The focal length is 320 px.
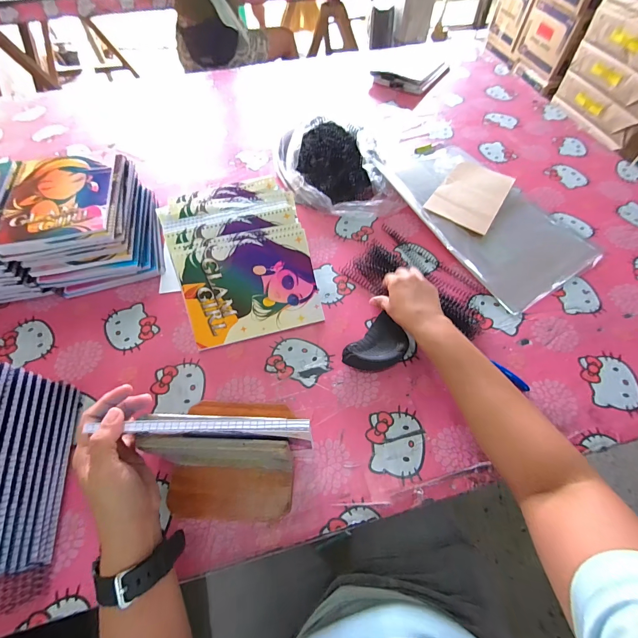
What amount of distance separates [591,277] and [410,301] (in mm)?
363

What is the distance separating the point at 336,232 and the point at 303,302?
0.185 m

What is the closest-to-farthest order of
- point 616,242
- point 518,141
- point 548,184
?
point 616,242 < point 548,184 < point 518,141

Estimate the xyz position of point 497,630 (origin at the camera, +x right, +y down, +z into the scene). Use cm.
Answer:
(21.9, 38.3, 39.3)

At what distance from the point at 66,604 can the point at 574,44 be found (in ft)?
8.987

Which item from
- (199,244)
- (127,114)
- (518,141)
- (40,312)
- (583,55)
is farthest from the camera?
(583,55)

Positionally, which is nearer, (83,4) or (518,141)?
(518,141)

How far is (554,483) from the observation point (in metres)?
0.297

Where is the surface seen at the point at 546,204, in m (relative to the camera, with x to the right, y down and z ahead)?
(0.467, -0.234, 0.656)

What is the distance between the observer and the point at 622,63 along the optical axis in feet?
4.786

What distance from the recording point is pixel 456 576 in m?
0.416

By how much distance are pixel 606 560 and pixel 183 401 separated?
45.0cm

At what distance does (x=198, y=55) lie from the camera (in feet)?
4.651

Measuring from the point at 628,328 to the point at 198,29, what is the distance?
5.908 ft

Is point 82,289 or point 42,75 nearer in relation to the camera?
point 82,289

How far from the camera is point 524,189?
0.686m

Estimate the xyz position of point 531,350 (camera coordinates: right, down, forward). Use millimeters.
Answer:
(314, 47, 474)

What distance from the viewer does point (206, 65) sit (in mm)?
1395

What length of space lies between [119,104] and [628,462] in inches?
83.93

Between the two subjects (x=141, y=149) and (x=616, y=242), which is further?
(x=141, y=149)

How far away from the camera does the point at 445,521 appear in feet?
1.511

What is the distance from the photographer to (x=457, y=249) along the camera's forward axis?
0.571m

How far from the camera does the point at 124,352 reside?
486mm
